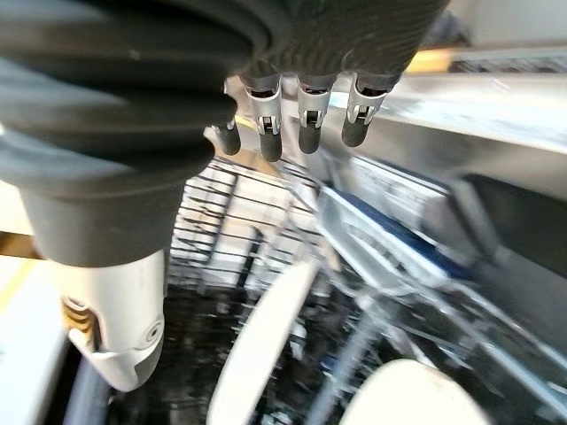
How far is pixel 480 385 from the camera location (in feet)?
0.459

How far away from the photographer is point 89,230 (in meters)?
0.063

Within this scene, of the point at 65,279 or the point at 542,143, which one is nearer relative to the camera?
the point at 65,279

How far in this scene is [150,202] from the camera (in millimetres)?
64

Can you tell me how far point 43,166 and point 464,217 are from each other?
0.200m

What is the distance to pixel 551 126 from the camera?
11.3 centimetres

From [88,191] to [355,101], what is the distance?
0.385ft

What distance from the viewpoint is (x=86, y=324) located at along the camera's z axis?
0.289 ft

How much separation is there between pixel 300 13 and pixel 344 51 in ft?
0.053

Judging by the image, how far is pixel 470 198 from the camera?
0.166 m

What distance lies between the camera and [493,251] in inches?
6.26

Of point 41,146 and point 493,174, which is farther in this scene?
point 493,174

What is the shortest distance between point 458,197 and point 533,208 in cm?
3.9

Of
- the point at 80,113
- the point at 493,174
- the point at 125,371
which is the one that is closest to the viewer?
the point at 80,113

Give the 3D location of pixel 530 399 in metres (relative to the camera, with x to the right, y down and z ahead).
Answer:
(0.115, 0.077, 0.123)

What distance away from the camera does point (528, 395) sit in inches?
4.91

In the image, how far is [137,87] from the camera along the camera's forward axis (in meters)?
0.052

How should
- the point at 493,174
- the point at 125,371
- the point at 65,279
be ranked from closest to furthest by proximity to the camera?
the point at 65,279 → the point at 125,371 → the point at 493,174

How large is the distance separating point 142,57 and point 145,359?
105 millimetres

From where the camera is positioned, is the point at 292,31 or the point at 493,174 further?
the point at 493,174

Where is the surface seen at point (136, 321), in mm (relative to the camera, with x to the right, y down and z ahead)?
(-43, 31, 92)

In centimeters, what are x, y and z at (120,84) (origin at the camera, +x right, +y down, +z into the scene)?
(-2.7, -2.5, 5.1)
